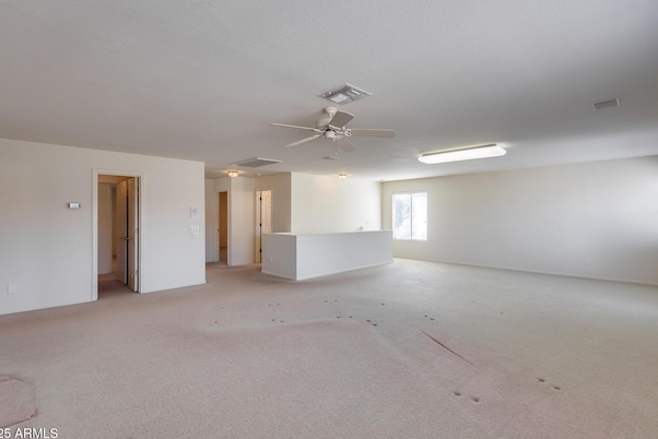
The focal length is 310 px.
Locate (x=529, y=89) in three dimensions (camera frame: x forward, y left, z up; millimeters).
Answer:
(2875, -1851, 1205)

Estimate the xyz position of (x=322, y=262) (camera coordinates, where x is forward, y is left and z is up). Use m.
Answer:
(7.23, 0.14, -1.00)

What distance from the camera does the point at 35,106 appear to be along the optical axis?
3189 millimetres

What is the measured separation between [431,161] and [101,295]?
652 cm

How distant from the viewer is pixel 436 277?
687 cm

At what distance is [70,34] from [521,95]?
3664mm

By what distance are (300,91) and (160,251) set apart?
14.9 feet

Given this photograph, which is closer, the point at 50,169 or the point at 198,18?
the point at 198,18

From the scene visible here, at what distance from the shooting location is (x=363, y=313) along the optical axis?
4370mm

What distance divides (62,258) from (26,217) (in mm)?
742

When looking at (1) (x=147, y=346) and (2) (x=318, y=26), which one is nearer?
(2) (x=318, y=26)

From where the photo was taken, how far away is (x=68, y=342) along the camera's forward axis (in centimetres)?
337

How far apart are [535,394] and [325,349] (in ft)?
5.98

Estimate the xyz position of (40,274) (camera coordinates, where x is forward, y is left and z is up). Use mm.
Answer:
(4667, 4304, -825)

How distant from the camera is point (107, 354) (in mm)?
3089

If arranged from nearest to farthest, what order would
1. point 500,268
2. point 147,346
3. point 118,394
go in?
point 118,394 < point 147,346 < point 500,268

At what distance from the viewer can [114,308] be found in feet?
15.3

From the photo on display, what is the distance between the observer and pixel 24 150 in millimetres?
4580

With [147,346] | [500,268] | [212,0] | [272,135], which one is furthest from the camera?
[500,268]

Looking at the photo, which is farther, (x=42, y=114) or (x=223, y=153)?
(x=223, y=153)

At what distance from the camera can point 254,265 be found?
8641 millimetres

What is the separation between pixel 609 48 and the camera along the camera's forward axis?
2.20 metres

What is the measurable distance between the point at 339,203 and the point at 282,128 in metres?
5.53
